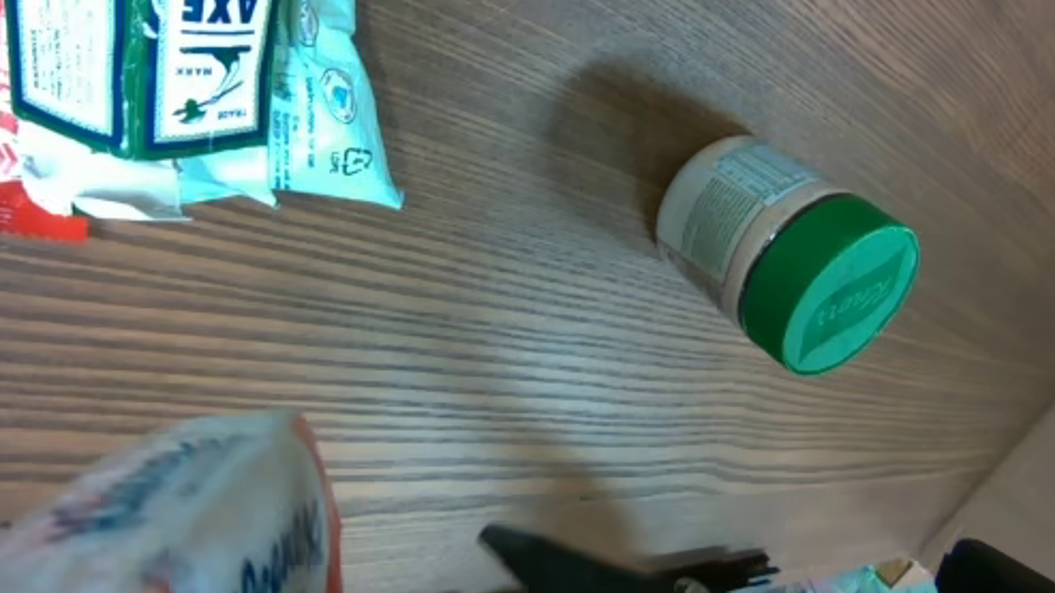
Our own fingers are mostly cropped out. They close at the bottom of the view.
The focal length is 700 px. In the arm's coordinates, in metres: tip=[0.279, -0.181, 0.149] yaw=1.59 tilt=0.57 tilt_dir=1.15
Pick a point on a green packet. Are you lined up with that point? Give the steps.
Green packet: pixel (140, 22)
Where the gripper would land: (558, 556)
Offset right in the image ≈ -0.029 m
Offset up in the image ≈ 0.054 m
Image right, in the arm's axes = (cos(yaw), sin(yaw)) = (cos(1.59), sin(1.59)) = (-0.019, 1.000)
Image up, in the arm's axes = (-sin(yaw), cos(yaw)) = (-1.000, -0.019)
Move = offset right × image right + offset up × image up = -0.029 × (-0.019, 1.000) + 0.054 × (-1.000, -0.019) = (-0.053, -0.030) m
Target = tip + move = (0.279, -0.181) + (-0.053, -0.030) = (0.226, -0.211) m
Length of the move = √((-0.053)² + (-0.030)²) = 0.061 m
Lined up (within 0.02 m)? 0.061 ≥ 0.02, so no
